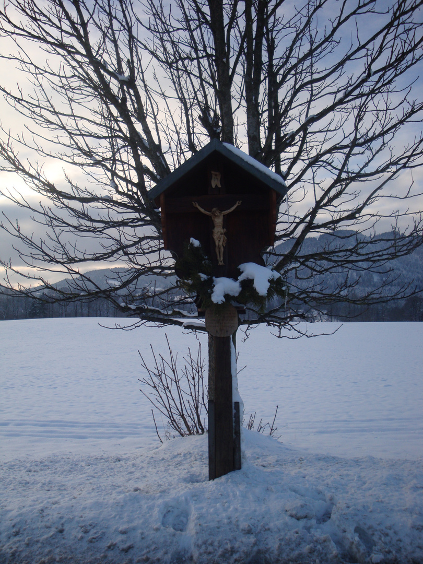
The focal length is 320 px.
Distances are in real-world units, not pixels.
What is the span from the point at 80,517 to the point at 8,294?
2540 mm

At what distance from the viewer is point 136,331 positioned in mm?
34062

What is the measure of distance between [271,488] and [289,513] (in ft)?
1.02

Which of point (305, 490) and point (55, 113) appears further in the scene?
point (55, 113)

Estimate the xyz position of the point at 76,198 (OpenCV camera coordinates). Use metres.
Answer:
(-1.79, -1.11, 4.31)

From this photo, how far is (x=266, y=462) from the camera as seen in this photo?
333 cm

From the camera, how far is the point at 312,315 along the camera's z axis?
4.89 meters

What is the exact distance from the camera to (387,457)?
17.2ft

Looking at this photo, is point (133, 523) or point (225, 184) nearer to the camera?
point (133, 523)

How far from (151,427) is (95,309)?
67.9m

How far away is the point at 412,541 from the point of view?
2.07m

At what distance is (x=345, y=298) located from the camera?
4102 mm

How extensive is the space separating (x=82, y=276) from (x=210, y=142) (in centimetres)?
234

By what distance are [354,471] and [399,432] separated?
513cm

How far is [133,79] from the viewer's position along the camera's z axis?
4105mm

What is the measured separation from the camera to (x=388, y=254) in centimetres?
400

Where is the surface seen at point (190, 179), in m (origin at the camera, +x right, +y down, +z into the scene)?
(-0.20, -1.00, 3.16)

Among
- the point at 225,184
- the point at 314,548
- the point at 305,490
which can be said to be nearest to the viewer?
the point at 314,548

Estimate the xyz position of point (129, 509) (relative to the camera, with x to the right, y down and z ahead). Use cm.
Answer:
(-60, 168, 240)

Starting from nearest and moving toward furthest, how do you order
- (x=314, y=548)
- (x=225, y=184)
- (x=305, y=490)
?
(x=314, y=548)
(x=305, y=490)
(x=225, y=184)

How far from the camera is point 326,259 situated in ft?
13.6

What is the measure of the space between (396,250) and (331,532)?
3315 millimetres

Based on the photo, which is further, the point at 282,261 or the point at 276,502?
the point at 282,261
